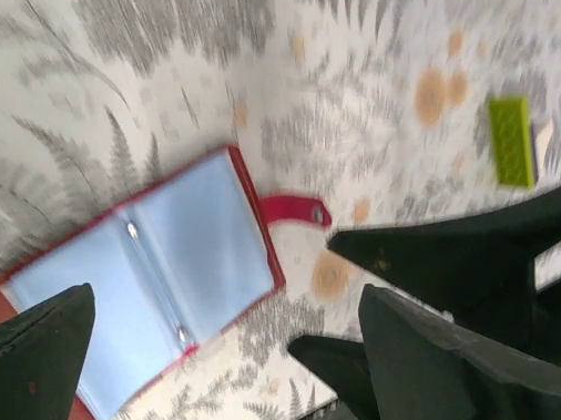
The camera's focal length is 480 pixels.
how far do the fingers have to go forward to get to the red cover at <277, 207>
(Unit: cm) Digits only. 13.3
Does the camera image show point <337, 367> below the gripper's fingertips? yes
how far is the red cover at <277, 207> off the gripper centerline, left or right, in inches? 1.1 right
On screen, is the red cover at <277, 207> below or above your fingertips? above
